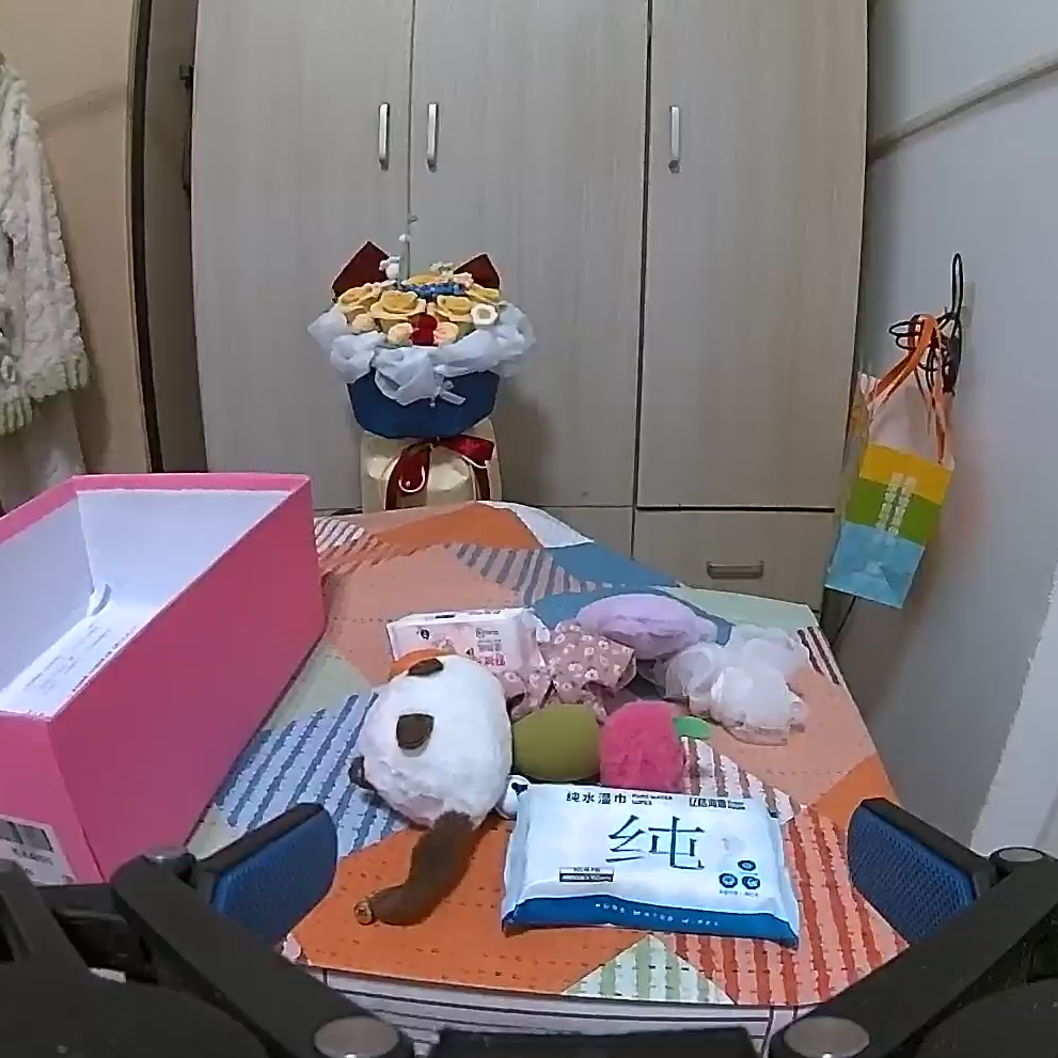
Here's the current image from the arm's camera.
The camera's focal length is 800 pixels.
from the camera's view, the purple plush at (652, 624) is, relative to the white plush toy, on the right.
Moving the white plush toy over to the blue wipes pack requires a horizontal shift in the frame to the right.
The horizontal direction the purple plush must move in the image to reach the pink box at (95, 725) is left.
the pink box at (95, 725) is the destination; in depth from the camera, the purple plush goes closer
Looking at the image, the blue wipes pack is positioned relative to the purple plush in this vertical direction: down.
